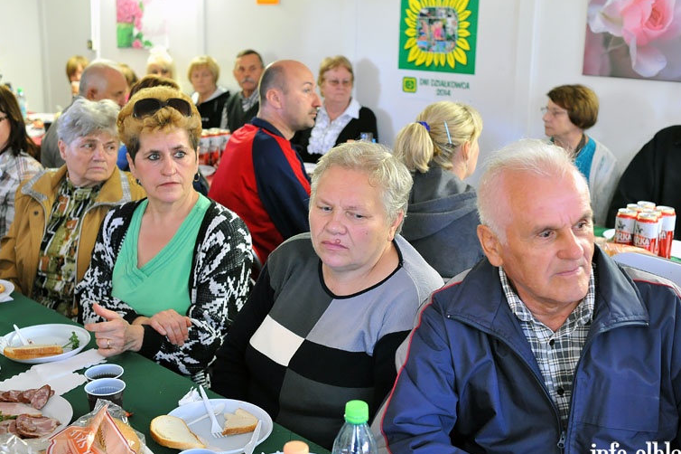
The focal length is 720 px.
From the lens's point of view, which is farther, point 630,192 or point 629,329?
point 630,192

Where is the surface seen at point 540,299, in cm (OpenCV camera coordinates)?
(46, 17, 167)

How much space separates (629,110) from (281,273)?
322 cm

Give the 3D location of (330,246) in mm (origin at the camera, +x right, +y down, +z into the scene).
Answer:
(-28, 52, 1939)

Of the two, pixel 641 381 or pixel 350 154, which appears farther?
pixel 350 154

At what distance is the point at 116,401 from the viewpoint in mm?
1701

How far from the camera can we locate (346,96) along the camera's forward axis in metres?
5.84

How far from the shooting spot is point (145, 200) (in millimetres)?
2686

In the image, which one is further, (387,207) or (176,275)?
(176,275)

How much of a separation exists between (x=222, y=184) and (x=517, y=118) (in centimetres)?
233

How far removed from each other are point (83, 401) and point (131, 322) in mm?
588

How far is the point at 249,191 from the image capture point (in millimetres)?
3570

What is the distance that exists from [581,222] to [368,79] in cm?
451

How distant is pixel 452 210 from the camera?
2839 millimetres

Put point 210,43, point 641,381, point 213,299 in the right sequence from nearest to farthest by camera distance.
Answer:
point 641,381, point 213,299, point 210,43

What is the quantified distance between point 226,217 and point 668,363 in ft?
4.92

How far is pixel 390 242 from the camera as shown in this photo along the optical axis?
202cm

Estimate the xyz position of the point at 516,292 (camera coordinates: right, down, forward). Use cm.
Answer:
(41, 15, 170)

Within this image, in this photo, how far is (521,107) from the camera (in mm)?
4958

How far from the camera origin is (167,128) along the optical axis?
2509 millimetres

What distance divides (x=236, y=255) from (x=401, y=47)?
3.64m

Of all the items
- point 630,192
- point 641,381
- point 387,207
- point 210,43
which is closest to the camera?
point 641,381

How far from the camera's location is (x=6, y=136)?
3.50 meters
